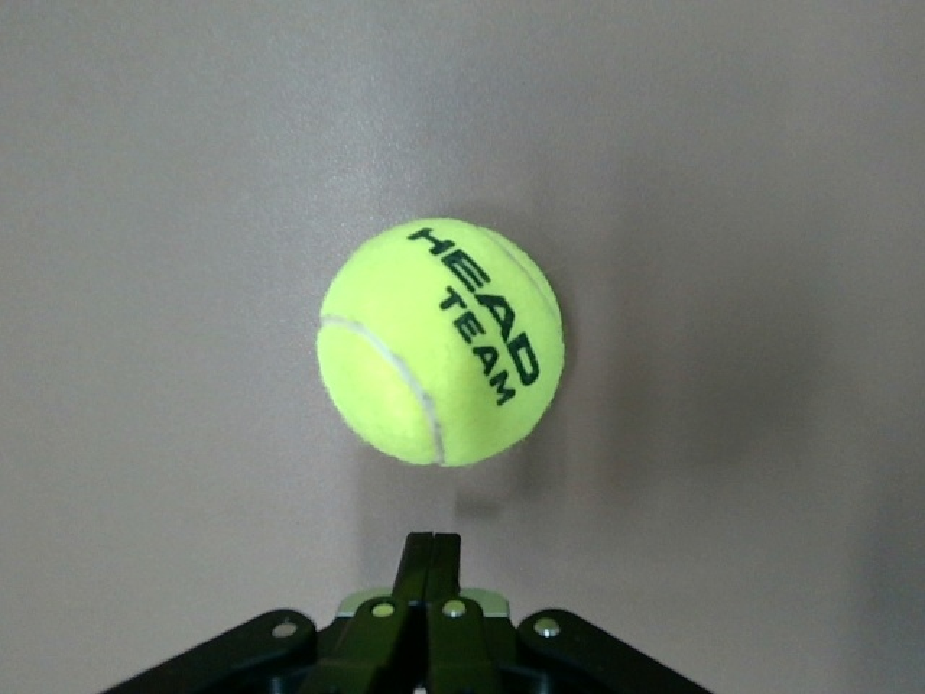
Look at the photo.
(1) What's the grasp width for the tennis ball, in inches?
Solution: 2.2 inches
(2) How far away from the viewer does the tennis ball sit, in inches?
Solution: 4.4 inches
